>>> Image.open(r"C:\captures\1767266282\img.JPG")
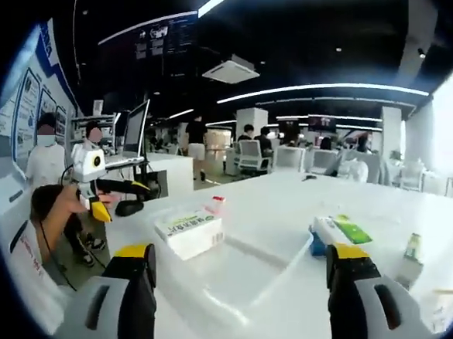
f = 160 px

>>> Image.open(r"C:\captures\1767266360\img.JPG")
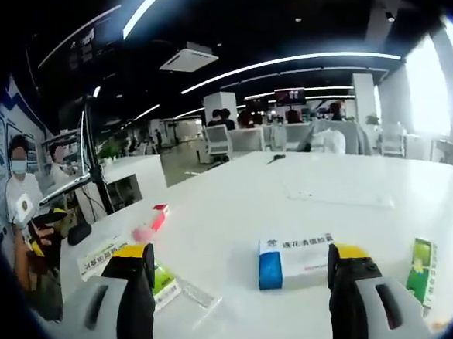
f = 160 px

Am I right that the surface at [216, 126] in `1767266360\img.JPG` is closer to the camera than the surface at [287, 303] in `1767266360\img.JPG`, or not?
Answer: no
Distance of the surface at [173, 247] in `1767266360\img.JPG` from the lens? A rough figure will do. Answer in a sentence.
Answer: The distance between the lens and the surface at [173, 247] in `1767266360\img.JPG` is 1 ft.
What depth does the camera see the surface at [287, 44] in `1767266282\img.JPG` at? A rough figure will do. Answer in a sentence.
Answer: The camera is separated from the surface at [287, 44] in `1767266282\img.JPG` by 7 ft.
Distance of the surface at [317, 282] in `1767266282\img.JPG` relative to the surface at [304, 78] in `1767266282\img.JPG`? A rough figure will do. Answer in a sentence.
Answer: The distance of the surface at [304, 78] in `1767266282\img.JPG` from the surface at [317, 282] in `1767266282\img.JPG` is about 14 ft.
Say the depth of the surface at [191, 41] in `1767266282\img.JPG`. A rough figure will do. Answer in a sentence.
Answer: The surface at [191, 41] in `1767266282\img.JPG` is at a depth of 2 ft.
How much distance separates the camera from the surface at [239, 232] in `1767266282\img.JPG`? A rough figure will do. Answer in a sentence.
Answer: The estimated depth of the surface at [239, 232] in `1767266282\img.JPG` from the camera is 1 ft.
